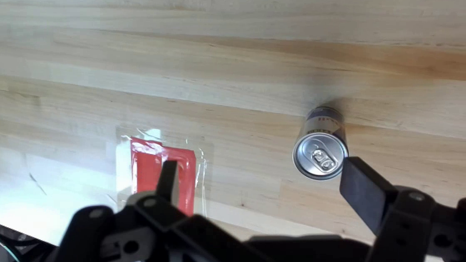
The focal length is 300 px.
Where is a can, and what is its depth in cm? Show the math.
Location: (320, 148)
Edges: (299, 134), (347, 154)
Apparent size = √((347 − 299)² + (154 − 134)²) = 52 px
True size ≈ 4.9 cm
Distance = focal length × true size / apparent size = 300 × 4.9 / 52 = 28.3 cm
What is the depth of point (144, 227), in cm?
10.7
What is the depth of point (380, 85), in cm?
38.3
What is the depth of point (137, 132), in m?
0.548
